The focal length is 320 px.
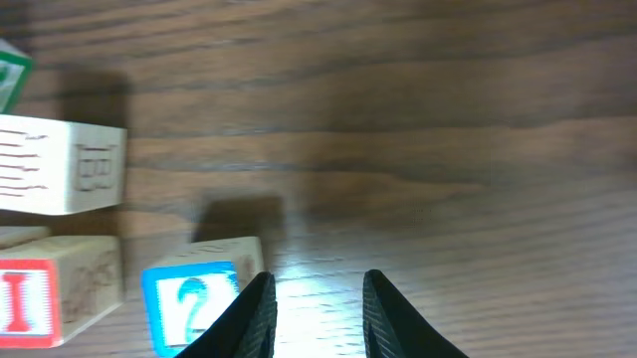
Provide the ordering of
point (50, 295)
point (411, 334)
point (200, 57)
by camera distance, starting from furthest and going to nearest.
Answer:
point (200, 57), point (50, 295), point (411, 334)

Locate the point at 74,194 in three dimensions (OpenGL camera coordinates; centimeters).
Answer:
(-7.8, -0.5, -10.3)

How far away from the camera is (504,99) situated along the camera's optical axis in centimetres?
11.5

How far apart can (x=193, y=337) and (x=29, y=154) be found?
0.08 metres

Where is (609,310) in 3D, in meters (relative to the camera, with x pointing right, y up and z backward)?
(0.107, -0.049, -0.117)

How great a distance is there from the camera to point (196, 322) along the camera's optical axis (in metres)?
0.10

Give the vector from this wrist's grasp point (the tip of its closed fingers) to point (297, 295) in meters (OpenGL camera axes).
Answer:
(-0.007, -0.011, -0.031)

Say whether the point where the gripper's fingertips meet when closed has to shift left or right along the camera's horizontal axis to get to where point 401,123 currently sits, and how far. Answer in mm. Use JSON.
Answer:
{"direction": "right", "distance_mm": 32}

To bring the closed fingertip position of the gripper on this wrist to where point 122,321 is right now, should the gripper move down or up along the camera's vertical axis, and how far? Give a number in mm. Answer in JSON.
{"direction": "down", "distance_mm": 25}

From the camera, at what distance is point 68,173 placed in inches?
3.92

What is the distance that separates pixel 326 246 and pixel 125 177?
3.32 inches

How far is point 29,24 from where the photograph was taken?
0.13 metres

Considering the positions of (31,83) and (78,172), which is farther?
(31,83)

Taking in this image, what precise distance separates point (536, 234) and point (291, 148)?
96 millimetres

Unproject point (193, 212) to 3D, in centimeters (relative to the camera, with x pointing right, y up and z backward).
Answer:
(-4.8, -1.4, -12.7)

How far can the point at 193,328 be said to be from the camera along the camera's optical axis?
0.10 metres

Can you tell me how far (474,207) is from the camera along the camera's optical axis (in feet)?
0.39

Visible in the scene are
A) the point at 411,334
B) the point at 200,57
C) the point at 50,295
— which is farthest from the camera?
the point at 200,57

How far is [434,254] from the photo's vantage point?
4.75 inches

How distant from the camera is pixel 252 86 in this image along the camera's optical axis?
0.12 meters

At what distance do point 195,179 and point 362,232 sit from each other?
0.223 ft

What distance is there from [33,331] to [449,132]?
0.15 metres

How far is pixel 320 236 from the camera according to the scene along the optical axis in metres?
0.12

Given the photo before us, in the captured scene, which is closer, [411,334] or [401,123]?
[411,334]

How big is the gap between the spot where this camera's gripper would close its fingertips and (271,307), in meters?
0.01

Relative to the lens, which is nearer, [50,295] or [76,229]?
[50,295]

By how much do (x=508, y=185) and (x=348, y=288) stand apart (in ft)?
0.23
